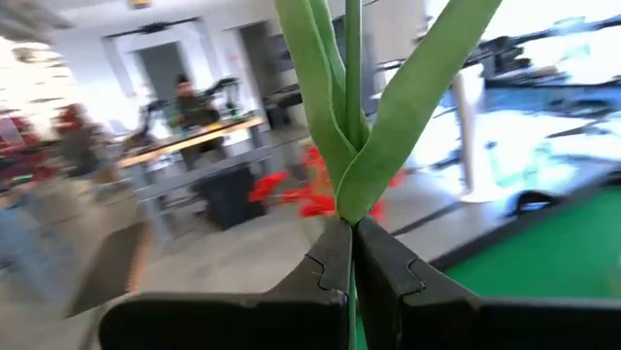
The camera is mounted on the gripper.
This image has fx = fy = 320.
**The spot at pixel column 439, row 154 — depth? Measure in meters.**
3.540 meters

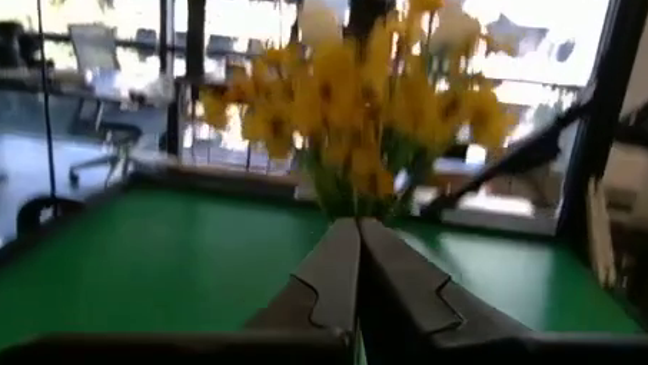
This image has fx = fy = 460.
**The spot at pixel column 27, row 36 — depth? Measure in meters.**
2.700 meters

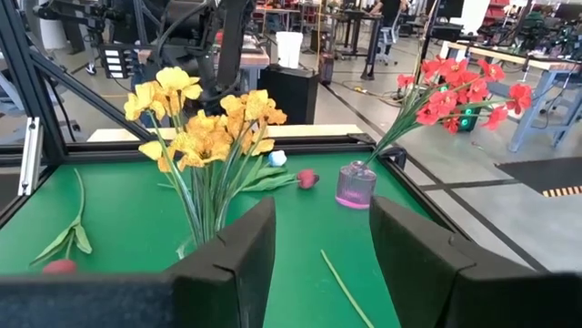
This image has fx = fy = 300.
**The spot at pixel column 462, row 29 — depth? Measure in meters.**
3.335 meters

